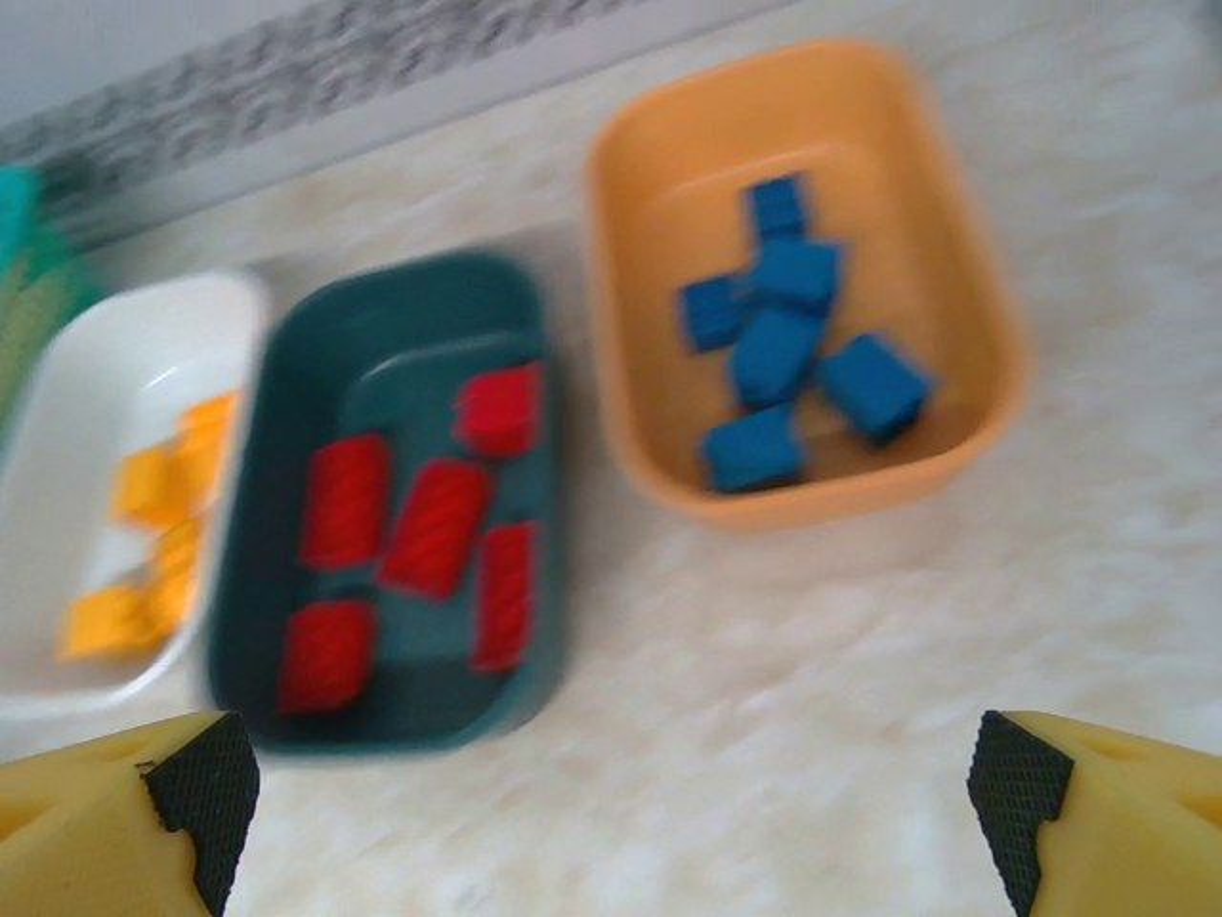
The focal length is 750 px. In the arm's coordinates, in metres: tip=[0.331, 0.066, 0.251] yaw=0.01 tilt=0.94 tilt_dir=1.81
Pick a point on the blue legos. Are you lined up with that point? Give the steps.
Blue legos: at (787, 344)
Where the gripper would land if lowered vertically: (790, 805)
Error right in the picture ≈ 0.023 m
Error up in the picture ≈ 0.193 m
Picture right, in the arm's axes = (cos(yaw), sin(yaw)) = (cos(0.01), sin(0.01)) = (1.000, 0.010)
Picture up, in the arm's axes = (-sin(yaw), cos(yaw)) = (-0.010, 1.000)
Move = error right × picture right + error up × picture up = 0.023 × (1.000, 0.010) + 0.193 × (-0.010, 1.000) = (0.021, 0.193) m
New position = tip + move = (0.331, 0.066) + (0.021, 0.193) = (0.352, 0.259) m
Length of the move = √(0.021² + 0.193²) = 0.194 m
Lined up (within 0.02 m)? 0.194 ≥ 0.02, so no
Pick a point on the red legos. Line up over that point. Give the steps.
Red legos: at (430, 526)
Where the gripper would land if lowered vertically: (790, 805)
Error right in the picture ≈ -0.160 m
Error up in the picture ≈ 0.130 m
Picture right, in the arm's axes = (cos(yaw), sin(yaw)) = (cos(0.01), sin(0.01)) = (1.000, 0.010)
Picture up, in the arm's axes = (-sin(yaw), cos(yaw)) = (-0.010, 1.000)
Move = error right × picture right + error up × picture up = -0.160 × (1.000, 0.010) + 0.130 × (-0.010, 1.000) = (-0.161, 0.128) m
New position = tip + move = (0.331, 0.066) + (-0.161, 0.128) = (0.170, 0.194) m
Length of the move = √((-0.161)² + 0.128²) = 0.206 m
Lined up to begin with (within 0.02 m)? 0.206 ≥ 0.02, so no
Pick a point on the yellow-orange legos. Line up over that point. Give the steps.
Yellow-orange legos: at (153, 516)
Where the gripper would land if lowered vertically: (790, 805)
Error right in the picture ≈ -0.340 m
Error up in the picture ≈ 0.156 m
Picture right, in the arm's axes = (cos(yaw), sin(yaw)) = (cos(0.01), sin(0.01)) = (1.000, 0.010)
Picture up, in the arm's axes = (-sin(yaw), cos(yaw)) = (-0.010, 1.000)
Move = error right × picture right + error up × picture up = -0.340 × (1.000, 0.010) + 0.156 × (-0.010, 1.000) = (-0.342, 0.153) m
New position = tip + move = (0.331, 0.066) + (-0.342, 0.153) = (-0.011, 0.219) m
Length of the move = √((-0.342)² + 0.153²) = 0.375 m
Lined up to begin with (within 0.02 m)? 0.375 ≥ 0.02, so no
